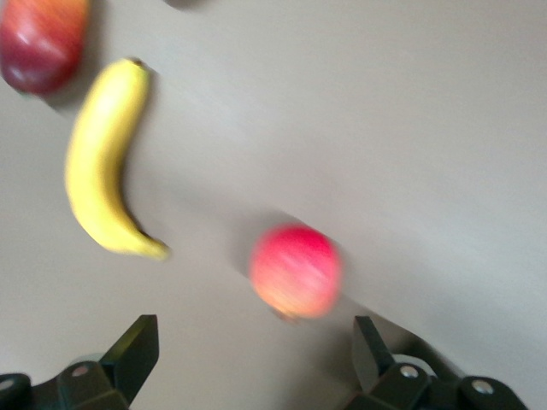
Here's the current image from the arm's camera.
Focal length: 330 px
Is 'go right' good advice for getting the gripper to the banana, judging by the camera view?

no

Suppose the picture is mirrored left-to-right. Is the pomegranate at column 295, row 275 then to the left or right of the apple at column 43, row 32?

left

If this photo were flipped left to right, which half would the apple appear in, right or left?

right

Which way do you tap the pomegranate, left or right in this view, to open the gap between it and the banana?

right

